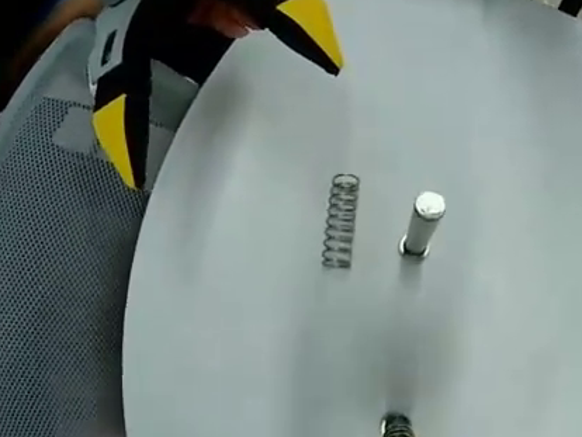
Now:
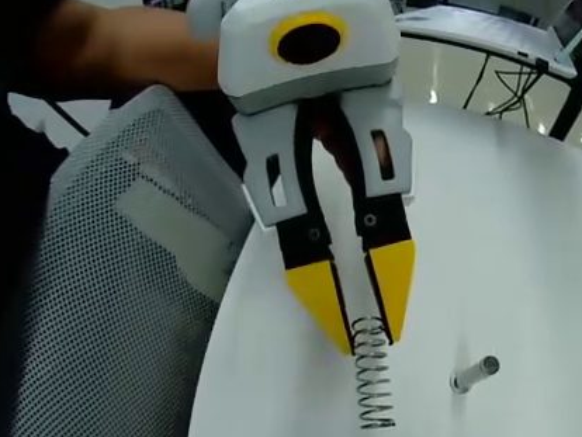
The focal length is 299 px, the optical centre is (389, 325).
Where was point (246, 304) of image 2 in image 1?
[177, 190]
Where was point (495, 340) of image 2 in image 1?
[470, 198]
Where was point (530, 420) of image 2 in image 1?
[520, 309]
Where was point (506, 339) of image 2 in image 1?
[487, 197]
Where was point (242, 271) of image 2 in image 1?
[176, 160]
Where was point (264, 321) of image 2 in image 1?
[192, 203]
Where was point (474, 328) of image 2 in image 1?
[440, 181]
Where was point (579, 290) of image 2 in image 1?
out of view
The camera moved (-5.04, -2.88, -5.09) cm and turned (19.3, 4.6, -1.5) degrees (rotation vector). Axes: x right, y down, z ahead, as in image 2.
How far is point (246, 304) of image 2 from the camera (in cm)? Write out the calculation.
Same point in image 1: (177, 190)
Lens distortion: too large to triangulate
Depth ≈ 22.5 cm
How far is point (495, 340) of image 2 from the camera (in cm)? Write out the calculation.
Same point in image 1: (470, 198)
Lens distortion: too large to triangulate
Depth ≈ 23.2 cm
